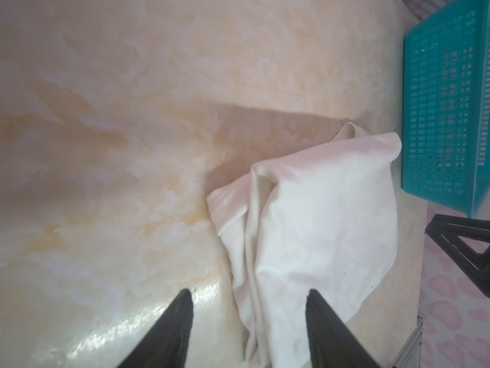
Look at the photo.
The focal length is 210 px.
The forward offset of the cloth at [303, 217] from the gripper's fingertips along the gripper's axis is 0.089 m.
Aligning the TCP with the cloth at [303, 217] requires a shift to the right.
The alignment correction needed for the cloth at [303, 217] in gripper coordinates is 0.049 m to the right and 0.020 m down.
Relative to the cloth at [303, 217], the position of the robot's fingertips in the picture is lower.
